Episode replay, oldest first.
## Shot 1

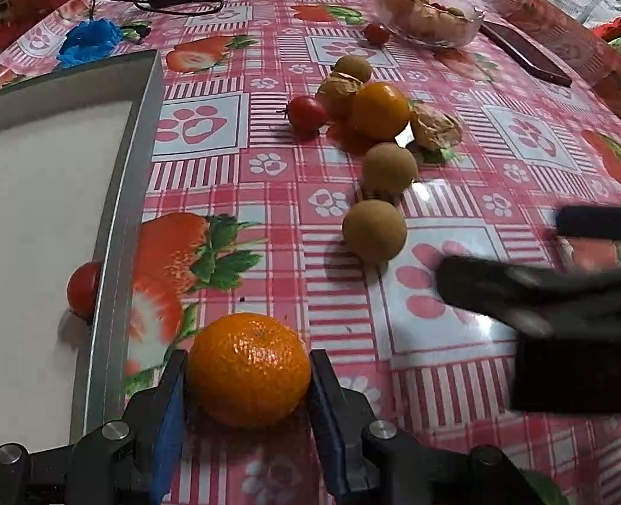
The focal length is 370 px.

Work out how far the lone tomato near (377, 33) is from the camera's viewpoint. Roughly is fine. Depth: 30 cm.
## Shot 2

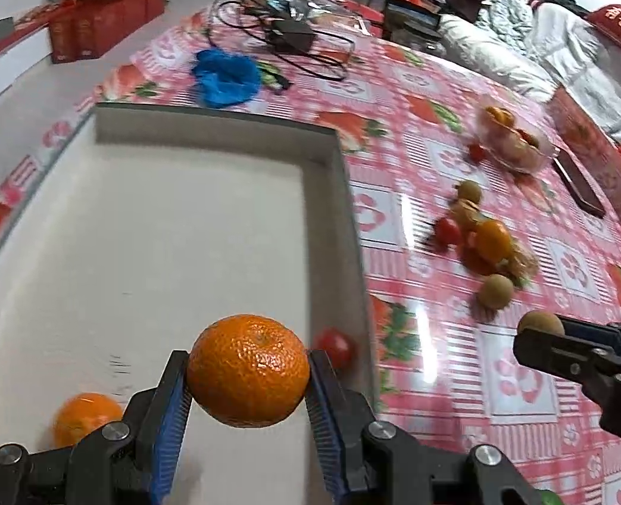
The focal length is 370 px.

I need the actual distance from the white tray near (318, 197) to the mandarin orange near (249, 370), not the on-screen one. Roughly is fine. About 20 cm.
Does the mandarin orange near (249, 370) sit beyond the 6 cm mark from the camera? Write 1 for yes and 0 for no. 1
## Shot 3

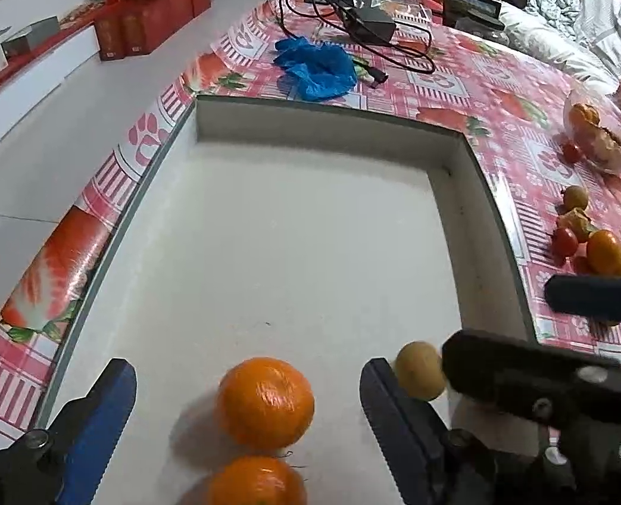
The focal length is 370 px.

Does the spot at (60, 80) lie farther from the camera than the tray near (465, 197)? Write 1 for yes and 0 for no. 1
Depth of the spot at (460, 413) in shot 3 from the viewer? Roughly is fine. I'd estimate 16 cm.
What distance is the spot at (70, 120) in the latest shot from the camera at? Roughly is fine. 125 cm, roughly.
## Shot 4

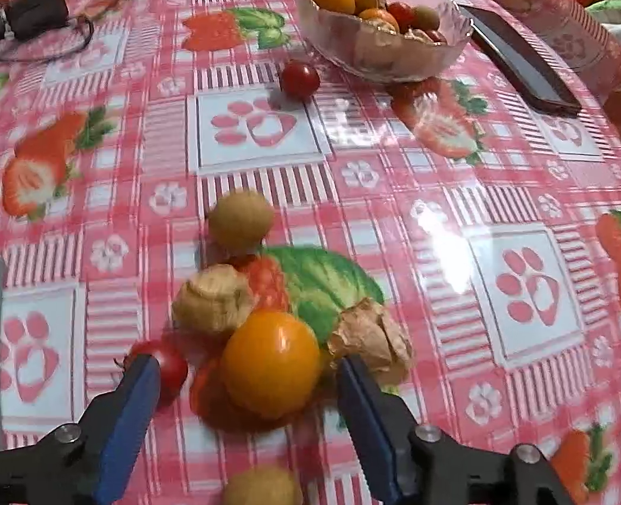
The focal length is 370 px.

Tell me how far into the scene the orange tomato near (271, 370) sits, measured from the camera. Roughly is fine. Close to 11 cm.
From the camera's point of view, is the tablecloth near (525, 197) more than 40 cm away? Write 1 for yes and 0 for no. 0
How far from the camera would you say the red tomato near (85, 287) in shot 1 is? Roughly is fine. 11 cm.
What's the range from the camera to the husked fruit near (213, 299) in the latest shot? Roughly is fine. Its depth is about 13 cm.
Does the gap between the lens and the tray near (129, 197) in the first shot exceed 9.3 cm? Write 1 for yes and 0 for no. 1
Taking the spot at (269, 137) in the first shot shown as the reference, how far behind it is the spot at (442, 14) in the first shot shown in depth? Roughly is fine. The spot at (442, 14) in the first shot shown is farther by 8 cm.
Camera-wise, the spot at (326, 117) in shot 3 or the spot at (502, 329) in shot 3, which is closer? The spot at (502, 329) in shot 3 sits closer.
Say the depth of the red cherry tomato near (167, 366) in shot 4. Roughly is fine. It's about 12 cm away.
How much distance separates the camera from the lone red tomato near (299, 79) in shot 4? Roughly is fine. The depth is 20 cm.
